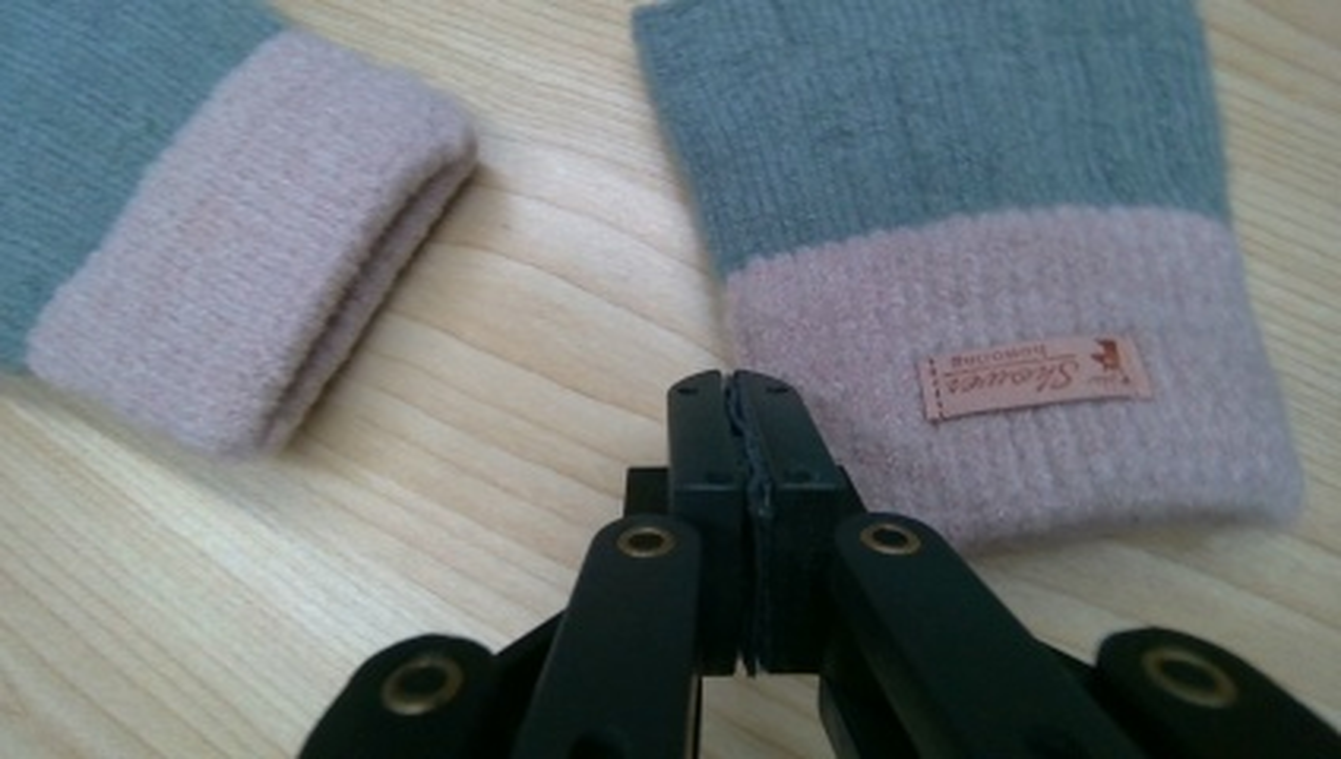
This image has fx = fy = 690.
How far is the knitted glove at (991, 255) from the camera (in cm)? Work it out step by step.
Actual size ≈ 9.3 cm
Endpoints: (728, 314), (1225, 203)
Apparent size = √((1225 - 728)² + (314 - 203)²) = 509 px
Depth = focal length · actual size / apparent size = 690 · 9.3 / 509 = 12.6 cm
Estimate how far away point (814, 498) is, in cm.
7.3
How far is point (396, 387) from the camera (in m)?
0.133
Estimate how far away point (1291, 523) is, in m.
0.115
